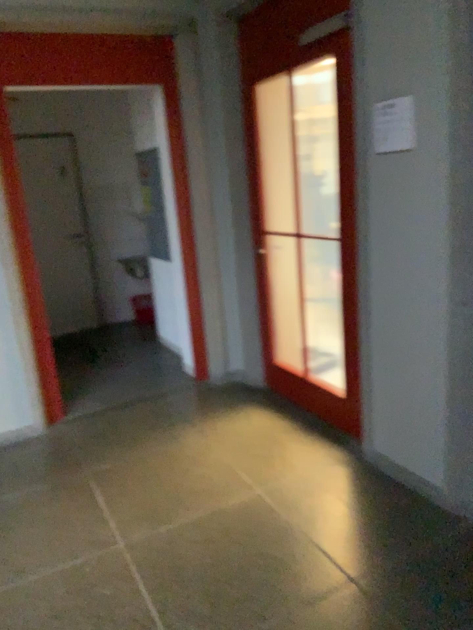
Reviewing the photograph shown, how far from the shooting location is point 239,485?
102 inches

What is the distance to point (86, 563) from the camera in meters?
2.13

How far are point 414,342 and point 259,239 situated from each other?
1489mm

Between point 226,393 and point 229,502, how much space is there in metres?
1.32

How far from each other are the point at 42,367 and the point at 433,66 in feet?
8.87

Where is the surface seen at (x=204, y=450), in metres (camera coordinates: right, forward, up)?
(-0.17, 2.94, -0.79)

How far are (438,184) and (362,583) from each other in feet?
4.92

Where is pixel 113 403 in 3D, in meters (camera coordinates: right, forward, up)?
(-0.85, 3.69, -0.66)

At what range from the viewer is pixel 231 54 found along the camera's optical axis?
3.36 meters

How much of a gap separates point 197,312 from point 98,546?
6.23ft

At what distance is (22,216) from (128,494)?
1765 millimetres

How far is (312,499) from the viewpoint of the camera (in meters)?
2.41

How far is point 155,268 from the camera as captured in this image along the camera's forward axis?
15.6 ft

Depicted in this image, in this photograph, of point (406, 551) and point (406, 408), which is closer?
point (406, 551)

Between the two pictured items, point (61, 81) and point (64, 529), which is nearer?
point (64, 529)

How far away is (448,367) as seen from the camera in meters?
2.12

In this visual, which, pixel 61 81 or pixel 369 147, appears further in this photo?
pixel 61 81

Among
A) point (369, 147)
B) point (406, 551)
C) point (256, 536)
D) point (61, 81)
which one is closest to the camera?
point (406, 551)

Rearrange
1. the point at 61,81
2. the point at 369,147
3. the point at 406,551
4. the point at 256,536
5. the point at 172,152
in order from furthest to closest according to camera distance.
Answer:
1. the point at 172,152
2. the point at 61,81
3. the point at 369,147
4. the point at 256,536
5. the point at 406,551

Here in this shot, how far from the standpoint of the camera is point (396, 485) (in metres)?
2.50

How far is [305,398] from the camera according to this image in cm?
333

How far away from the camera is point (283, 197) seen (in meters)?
3.53

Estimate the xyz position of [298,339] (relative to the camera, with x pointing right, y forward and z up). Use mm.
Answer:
(450, 3818, -227)
